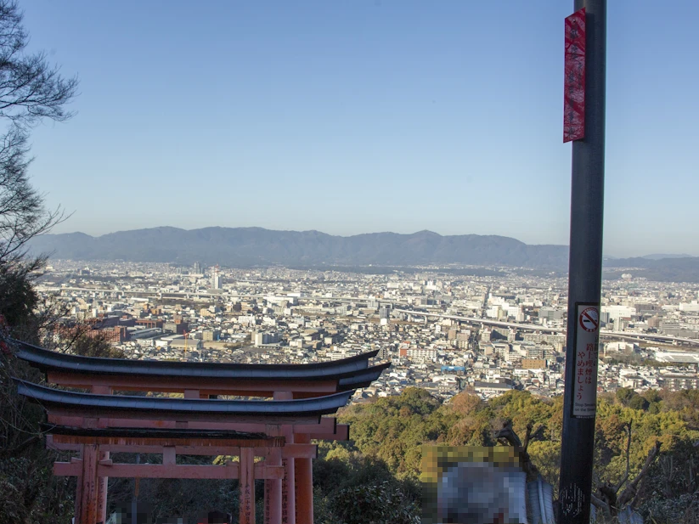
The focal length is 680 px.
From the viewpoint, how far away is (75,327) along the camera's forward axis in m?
20.9

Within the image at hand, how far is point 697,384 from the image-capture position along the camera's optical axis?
22.0 metres

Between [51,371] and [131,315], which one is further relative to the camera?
[131,315]

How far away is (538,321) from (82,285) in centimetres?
2344

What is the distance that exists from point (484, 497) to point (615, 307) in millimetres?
26922

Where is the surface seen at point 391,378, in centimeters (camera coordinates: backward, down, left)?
(-2888, 492, -175)

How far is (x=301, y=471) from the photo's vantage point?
8.63 metres

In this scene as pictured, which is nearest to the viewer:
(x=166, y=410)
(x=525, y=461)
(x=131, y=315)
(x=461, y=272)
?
(x=166, y=410)

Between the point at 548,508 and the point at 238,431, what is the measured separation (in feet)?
14.3

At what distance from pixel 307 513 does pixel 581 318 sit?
5.89m

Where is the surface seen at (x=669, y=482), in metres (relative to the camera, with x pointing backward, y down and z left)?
(-13.21, 4.15, -5.97)

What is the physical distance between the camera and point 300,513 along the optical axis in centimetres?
863

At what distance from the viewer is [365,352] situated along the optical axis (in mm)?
8544

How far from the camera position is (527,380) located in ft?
80.0

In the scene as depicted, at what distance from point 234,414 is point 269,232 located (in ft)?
192

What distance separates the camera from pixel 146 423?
23.7ft

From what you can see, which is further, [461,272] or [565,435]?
[461,272]

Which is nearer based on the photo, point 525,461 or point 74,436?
point 74,436

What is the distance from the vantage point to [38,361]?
24.6 ft

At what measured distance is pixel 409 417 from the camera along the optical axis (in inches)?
875

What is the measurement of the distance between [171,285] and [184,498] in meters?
25.1

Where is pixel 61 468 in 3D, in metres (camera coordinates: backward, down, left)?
(-7.22, 2.26, 3.16)

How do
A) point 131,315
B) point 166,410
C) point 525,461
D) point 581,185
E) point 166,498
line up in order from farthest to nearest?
1. point 131,315
2. point 166,498
3. point 525,461
4. point 166,410
5. point 581,185
